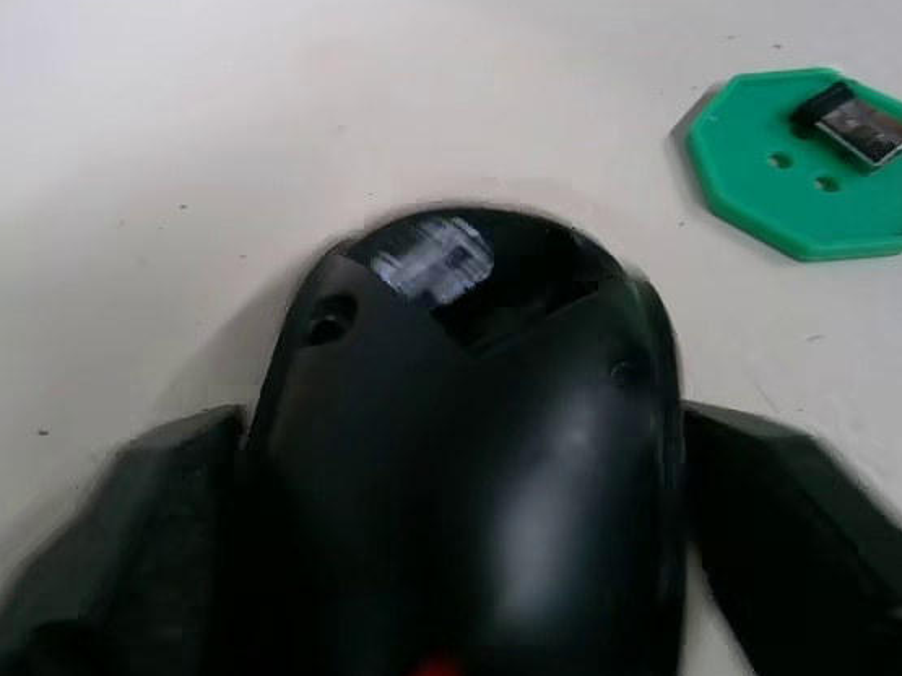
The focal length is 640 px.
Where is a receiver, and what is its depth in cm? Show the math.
Position in the image: (852, 119)
Edges: (809, 97), (896, 155)
Size in pixels = √((896 - 809)² + (155 - 97)²) = 105 px
Physical size ≈ 2.0 cm
Depth = focal length × physical size / size in pixels = 640 × 2.0 / 105 = 12.2 cm
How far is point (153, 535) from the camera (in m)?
0.065
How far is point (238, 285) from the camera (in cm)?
12.5
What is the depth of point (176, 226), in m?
0.133
